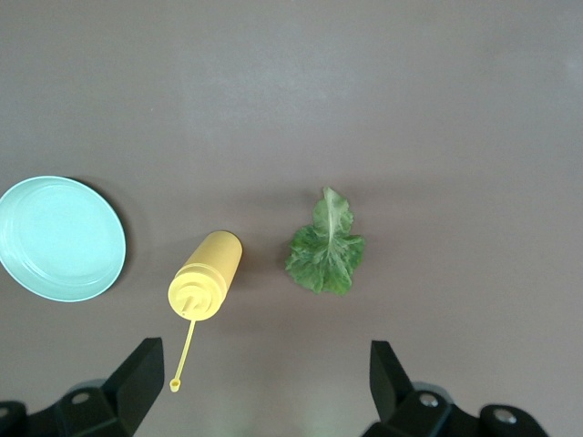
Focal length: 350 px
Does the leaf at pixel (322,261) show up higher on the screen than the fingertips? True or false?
True

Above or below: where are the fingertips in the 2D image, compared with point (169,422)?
Above

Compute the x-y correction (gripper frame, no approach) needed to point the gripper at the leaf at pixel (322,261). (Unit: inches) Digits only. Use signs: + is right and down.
2.3, 1.9

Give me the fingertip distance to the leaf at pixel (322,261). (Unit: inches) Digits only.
15.2

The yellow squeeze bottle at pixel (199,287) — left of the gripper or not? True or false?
True

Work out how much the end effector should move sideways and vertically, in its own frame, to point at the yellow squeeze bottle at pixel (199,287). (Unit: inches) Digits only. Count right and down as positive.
-3.6, 1.6

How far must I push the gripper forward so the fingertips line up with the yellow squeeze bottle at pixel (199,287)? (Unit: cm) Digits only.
22.2

